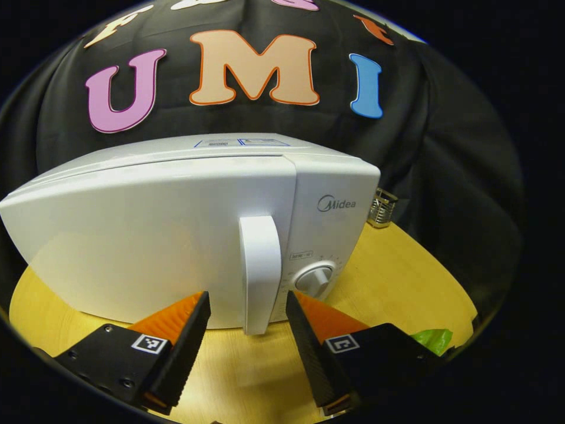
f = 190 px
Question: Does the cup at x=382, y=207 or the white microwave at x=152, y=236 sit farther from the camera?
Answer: The cup is more distant.

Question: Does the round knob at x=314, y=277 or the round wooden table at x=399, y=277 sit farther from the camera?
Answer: The round wooden table is more distant.

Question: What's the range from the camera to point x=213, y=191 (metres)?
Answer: Point x=213, y=191 sits about 0.092 m away.

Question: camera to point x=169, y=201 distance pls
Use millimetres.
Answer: Looks like 87 mm.

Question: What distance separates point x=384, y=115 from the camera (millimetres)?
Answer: Maybe 481 mm.

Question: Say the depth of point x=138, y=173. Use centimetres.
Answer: I'd say 7.8 cm.

